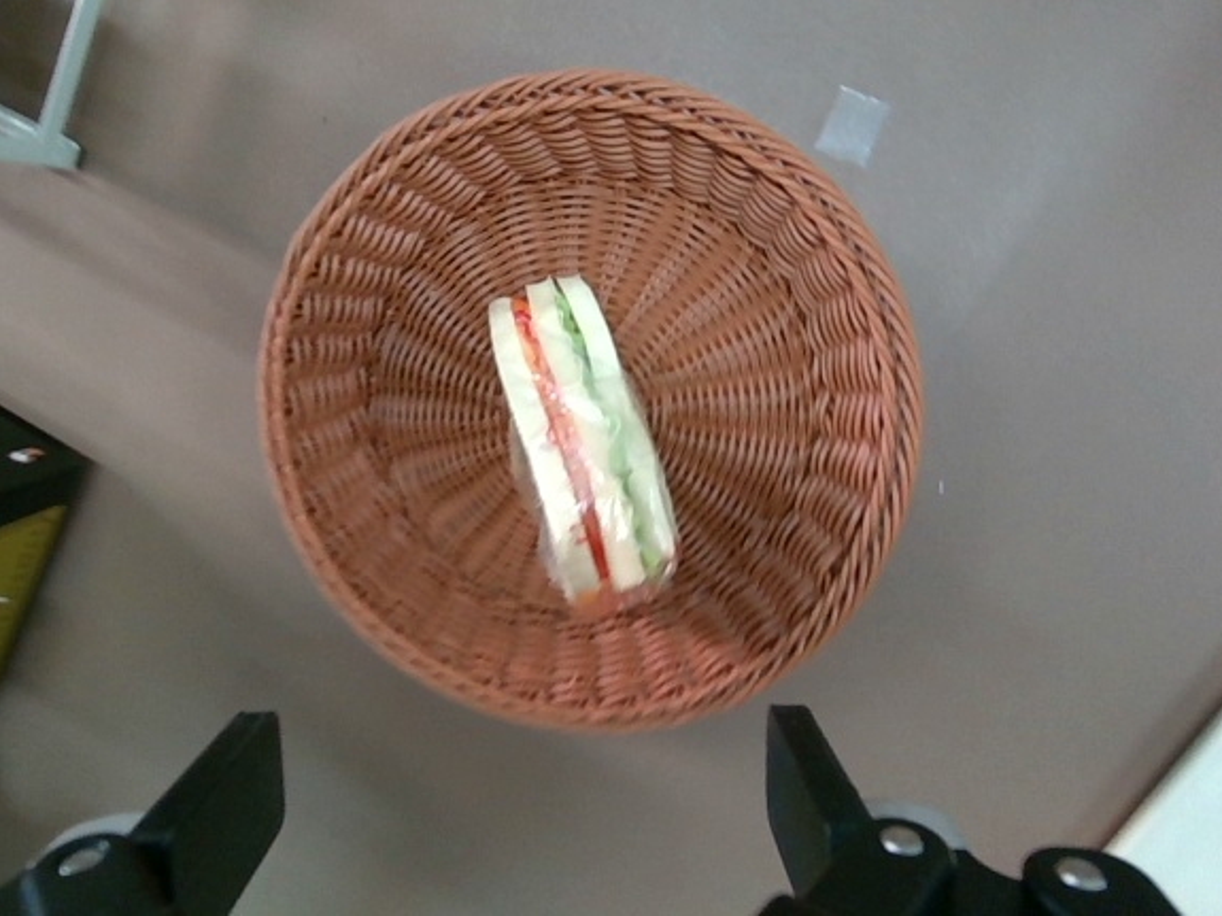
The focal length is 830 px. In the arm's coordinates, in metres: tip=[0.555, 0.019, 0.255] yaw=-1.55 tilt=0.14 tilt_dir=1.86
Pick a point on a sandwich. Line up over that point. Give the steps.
Sandwich: pixel (579, 440)
Spot straight below the gripper: (598, 473)
Gap right in the image ~ -0.009 m
Gap up in the image ~ 0.010 m
Image right, in the arm's axes = (cos(yaw), sin(yaw)) = (cos(-1.55), sin(-1.55)) = (0.021, -1.000)
Image up, in the arm's axes = (-sin(yaw), cos(yaw)) = (1.000, 0.021)
Move = gap right * image right + gap up * image up = -0.009 * (0.021, -1.000) + 0.010 * (1.000, 0.021) = (0.010, 0.009) m
New position = tip + move = (0.555, 0.019) + (0.010, 0.009) = (0.565, 0.028) m
Length of the move = sqrt(0.010**2 + 0.009**2) = 0.013 m
Lined up before moving (within 0.02 m)? 0.013 < 0.02, so yes
